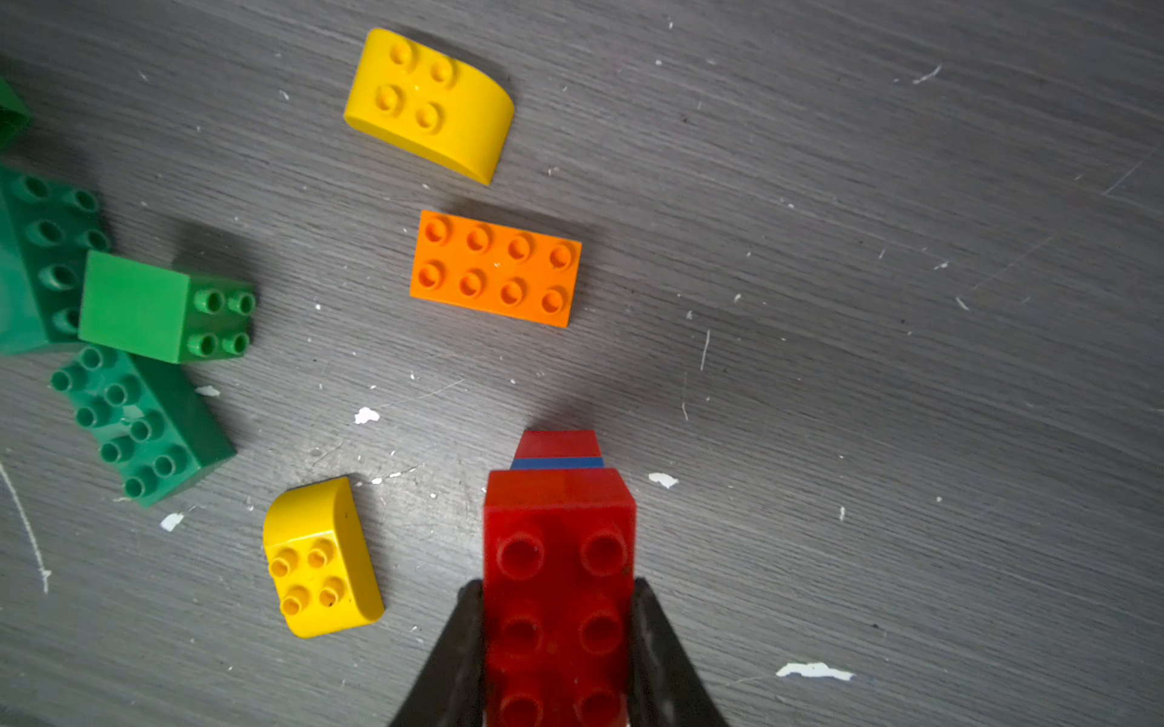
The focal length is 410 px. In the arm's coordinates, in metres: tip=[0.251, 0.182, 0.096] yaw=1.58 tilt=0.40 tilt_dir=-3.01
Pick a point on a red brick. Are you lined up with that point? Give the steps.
Red brick: pixel (557, 597)
Going straight down, the gripper lands at: (563, 599)
Offset right in the picture ≈ -0.001 m
Offset up in the picture ≈ 0.007 m
Picture right, in the arm's axes = (cos(yaw), sin(yaw)) = (cos(1.58), sin(1.58)) = (-0.009, 1.000)
Picture up, in the arm's axes = (-sin(yaw), cos(yaw)) = (-1.000, -0.009)
Move = offset right × picture right + offset up × picture up = -0.001 × (-0.009, 1.000) + 0.007 × (-1.000, -0.009) = (-0.007, -0.001) m
Goal = tip + move = (0.251, 0.182) + (-0.007, -0.001) = (0.244, 0.181) m
Distance to move = √((-0.007)² + (-0.001)²) = 0.007 m
Lined up (within 0.02 m)? 0.007 < 0.02, so yes
